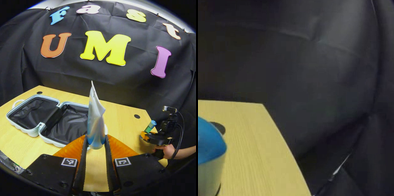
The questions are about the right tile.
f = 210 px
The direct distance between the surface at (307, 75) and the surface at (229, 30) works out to 25.9 cm.
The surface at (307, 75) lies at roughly 63.3 cm from the camera.
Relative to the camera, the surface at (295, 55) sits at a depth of 59.5 cm.
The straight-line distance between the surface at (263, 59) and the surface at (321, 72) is 18.8 cm.
